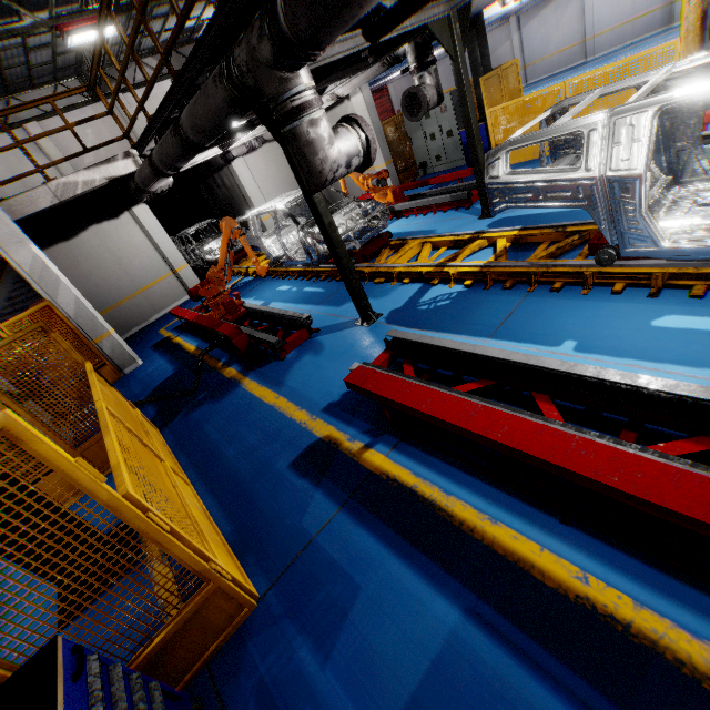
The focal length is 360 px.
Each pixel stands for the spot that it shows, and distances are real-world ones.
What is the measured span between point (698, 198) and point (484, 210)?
374 centimetres

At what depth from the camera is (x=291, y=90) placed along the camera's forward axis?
130 inches

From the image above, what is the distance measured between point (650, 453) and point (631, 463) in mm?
458

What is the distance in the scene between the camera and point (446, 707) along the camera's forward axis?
76.9 inches

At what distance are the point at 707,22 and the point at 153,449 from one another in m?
12.4

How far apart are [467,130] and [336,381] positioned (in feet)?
18.0

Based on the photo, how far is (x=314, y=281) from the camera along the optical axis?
8773 mm

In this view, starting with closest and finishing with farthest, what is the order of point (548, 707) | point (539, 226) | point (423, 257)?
point (548, 707)
point (539, 226)
point (423, 257)

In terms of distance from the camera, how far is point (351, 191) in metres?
14.9

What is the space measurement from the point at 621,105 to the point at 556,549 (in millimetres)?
3749

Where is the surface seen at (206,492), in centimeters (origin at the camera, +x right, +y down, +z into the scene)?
(-173, 160, 416)

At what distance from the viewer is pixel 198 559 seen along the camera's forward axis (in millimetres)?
2436

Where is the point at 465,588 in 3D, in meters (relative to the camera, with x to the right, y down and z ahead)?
(0.73, 1.55, 2.36)

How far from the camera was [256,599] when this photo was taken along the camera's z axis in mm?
2865

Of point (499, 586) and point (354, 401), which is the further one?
point (354, 401)

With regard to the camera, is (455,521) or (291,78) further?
(291,78)

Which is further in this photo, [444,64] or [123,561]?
[444,64]

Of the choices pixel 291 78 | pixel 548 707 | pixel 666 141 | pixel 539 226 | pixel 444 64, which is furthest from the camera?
pixel 444 64

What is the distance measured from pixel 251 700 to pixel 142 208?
43.1ft

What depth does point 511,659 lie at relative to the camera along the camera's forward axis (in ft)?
6.56

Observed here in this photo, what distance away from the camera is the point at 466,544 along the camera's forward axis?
257cm

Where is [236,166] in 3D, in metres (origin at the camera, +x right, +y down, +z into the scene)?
(-4.39, -6.98, 13.18)

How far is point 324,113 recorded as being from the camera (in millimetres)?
3545
